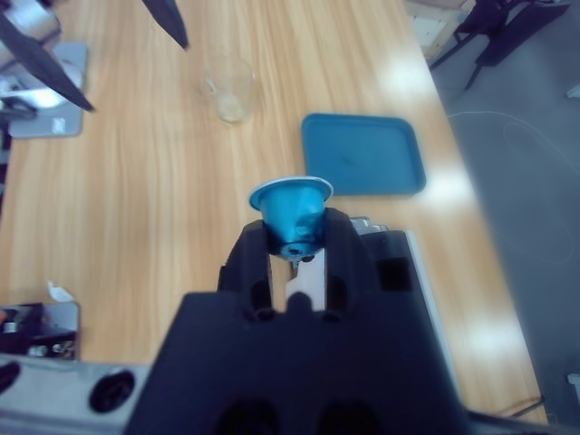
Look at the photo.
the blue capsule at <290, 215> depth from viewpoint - 0.110 metres
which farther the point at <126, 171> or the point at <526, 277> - the point at <526, 277>
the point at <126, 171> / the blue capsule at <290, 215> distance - 0.412 metres
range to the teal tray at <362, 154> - 0.518 metres
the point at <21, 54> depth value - 0.168 metres
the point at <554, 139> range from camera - 1.882 metres
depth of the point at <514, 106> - 1.886 metres
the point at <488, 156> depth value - 1.678 metres
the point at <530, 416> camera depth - 0.437 metres
